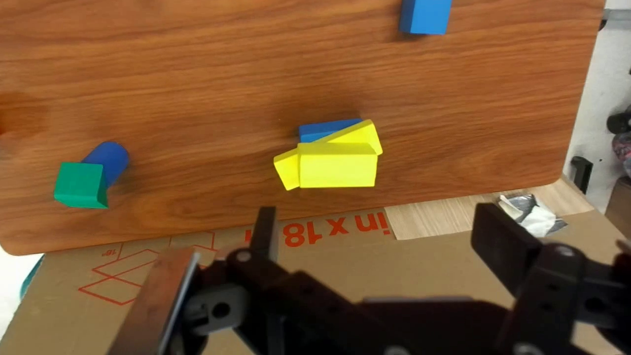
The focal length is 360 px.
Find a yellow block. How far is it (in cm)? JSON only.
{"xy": [338, 164], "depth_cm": 28.2}
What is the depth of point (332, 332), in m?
0.076
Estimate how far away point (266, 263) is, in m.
0.110
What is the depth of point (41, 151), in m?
0.331
